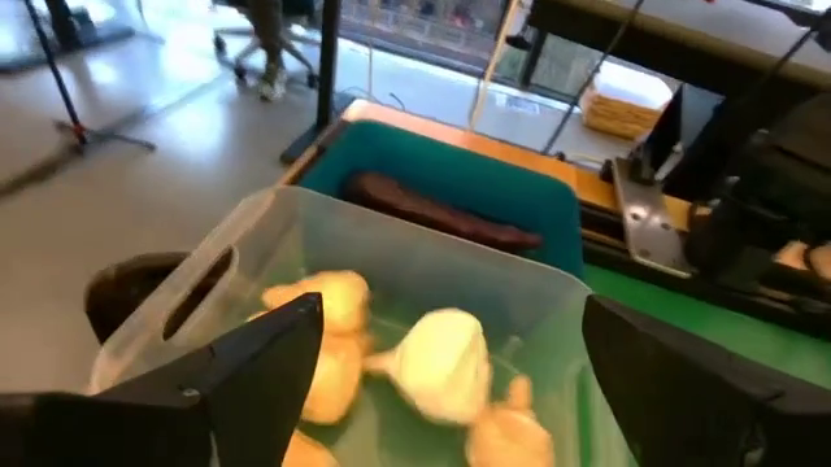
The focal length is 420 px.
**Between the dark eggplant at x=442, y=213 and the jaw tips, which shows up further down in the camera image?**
The jaw tips.

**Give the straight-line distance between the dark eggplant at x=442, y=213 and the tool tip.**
About 21.5 cm.

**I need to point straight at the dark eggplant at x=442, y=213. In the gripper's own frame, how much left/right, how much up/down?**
Right: 0.6 cm, then down: 3.6 cm.

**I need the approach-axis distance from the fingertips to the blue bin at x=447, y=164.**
About 23.2 cm.

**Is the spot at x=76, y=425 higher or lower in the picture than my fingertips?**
Lower.

